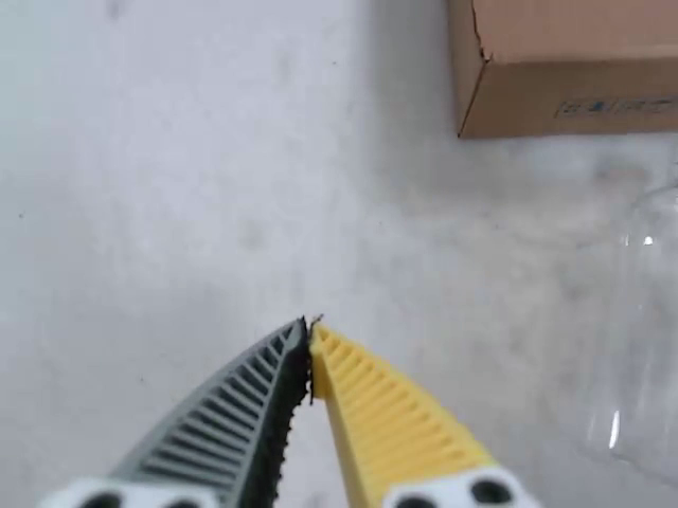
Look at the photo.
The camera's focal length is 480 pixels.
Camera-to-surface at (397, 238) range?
7 inches

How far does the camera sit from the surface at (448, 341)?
7 inches

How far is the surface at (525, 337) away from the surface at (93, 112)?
8 inches

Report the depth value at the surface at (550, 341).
7 inches

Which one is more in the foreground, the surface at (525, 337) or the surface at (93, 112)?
the surface at (525, 337)

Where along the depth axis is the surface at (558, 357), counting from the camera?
7 inches

